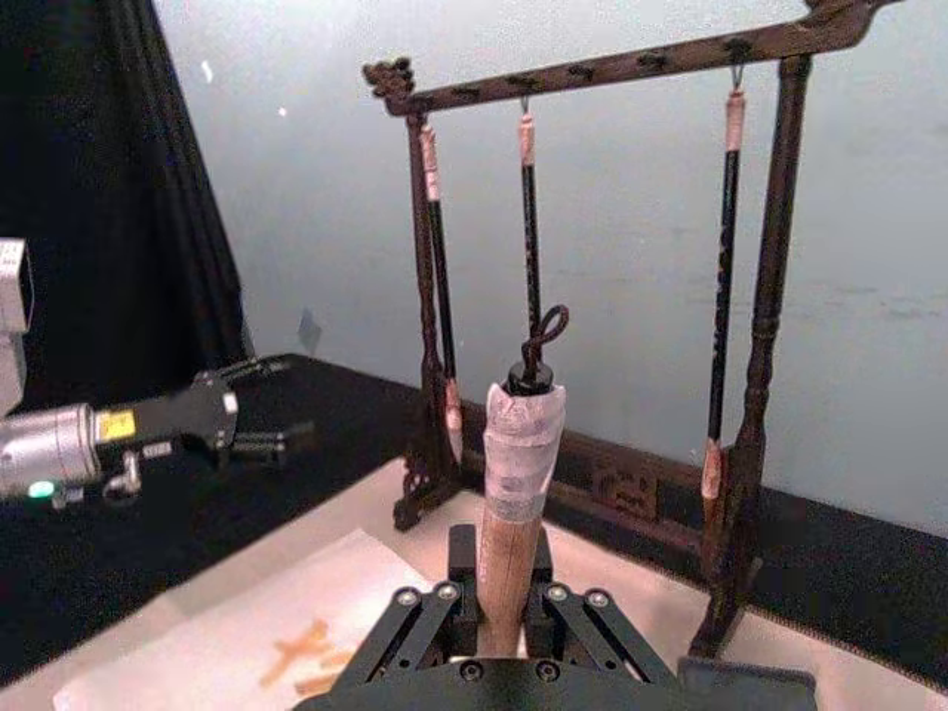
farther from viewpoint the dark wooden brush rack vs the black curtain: The black curtain
